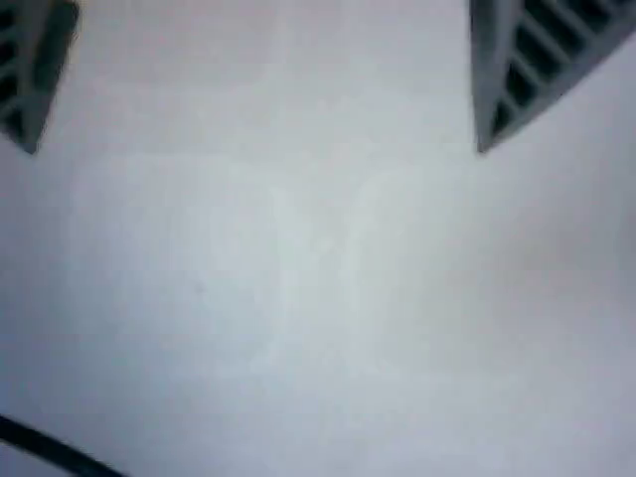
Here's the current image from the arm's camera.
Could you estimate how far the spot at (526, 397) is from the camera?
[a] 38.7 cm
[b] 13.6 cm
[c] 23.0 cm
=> c
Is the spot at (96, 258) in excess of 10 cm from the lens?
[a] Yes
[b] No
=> a
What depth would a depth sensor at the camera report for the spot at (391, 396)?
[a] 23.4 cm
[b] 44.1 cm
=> a
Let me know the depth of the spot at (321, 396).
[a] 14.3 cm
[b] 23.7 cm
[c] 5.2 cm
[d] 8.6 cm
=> b
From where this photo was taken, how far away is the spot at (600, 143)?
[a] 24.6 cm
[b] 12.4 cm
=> a
